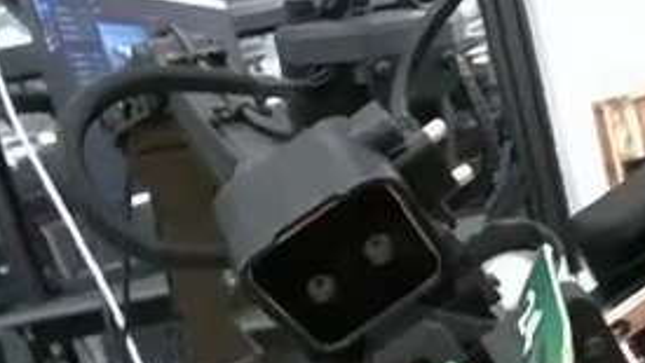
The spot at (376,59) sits 28.1 centimeters from the camera.
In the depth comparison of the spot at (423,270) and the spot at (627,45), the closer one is the spot at (423,270).
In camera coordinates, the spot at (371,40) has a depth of 28.0 centimeters.
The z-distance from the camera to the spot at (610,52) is 270.9 centimeters.
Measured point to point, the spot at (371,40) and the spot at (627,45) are 269.5 centimeters apart.
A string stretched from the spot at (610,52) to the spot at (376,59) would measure 267.4 centimeters.
